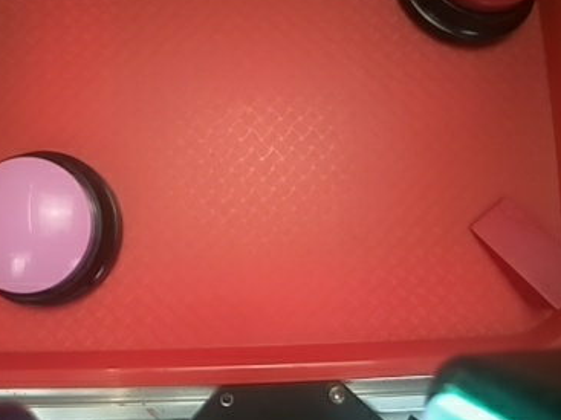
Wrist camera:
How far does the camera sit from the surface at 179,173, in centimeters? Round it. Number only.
29
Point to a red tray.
240,122
